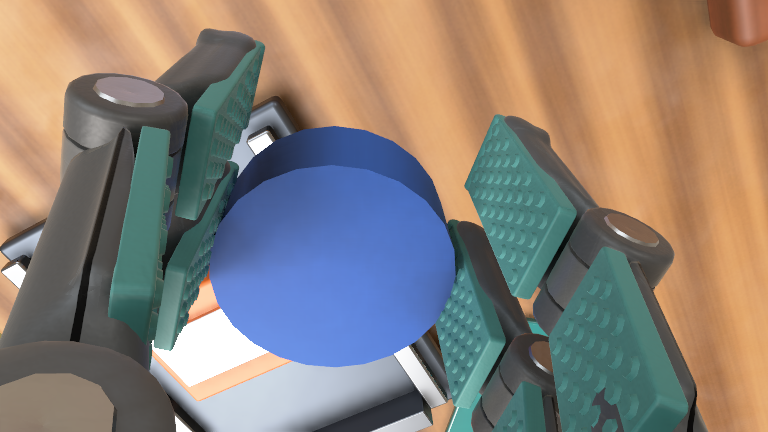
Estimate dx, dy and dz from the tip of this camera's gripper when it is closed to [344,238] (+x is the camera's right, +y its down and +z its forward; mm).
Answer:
(-2, 7, -4)

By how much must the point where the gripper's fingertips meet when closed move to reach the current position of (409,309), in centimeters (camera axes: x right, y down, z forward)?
(1.3, 2.4, 0.8)

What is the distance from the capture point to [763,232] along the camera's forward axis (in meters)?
0.388

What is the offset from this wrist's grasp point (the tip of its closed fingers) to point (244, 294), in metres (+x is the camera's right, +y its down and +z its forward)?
(-0.025, 0.020, 0.003)

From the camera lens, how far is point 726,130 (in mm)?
349

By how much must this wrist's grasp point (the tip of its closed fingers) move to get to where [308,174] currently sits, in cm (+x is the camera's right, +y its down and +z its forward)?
(-0.9, -0.6, -1.0)

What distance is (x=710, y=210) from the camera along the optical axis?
0.377 m

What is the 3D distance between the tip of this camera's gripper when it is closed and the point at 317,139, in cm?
1.7

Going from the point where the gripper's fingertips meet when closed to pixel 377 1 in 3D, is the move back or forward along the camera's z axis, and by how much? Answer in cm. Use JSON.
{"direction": "forward", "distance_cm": 17.4}

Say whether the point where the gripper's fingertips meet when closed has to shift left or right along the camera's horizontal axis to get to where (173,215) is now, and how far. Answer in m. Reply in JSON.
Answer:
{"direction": "left", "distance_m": 0.034}

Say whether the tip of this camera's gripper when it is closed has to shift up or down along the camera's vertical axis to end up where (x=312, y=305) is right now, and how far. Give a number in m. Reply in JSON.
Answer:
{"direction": "down", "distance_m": 0.023}

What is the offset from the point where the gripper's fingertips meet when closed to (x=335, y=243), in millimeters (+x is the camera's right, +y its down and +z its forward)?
(-4, 8, -4)

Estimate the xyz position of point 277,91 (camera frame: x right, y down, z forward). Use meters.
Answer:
(-0.060, -0.070, 0.324)

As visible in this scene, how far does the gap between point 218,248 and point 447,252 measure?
51 millimetres

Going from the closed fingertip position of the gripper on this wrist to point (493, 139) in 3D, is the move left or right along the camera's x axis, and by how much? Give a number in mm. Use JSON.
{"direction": "right", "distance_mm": 32}

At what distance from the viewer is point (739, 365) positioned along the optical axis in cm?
45.0

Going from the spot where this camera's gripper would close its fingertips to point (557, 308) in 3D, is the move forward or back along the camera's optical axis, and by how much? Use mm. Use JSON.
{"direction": "back", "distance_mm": 30}

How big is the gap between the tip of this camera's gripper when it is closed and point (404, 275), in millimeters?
19

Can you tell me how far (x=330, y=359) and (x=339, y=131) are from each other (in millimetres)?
56

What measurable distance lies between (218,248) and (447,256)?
5.1 centimetres
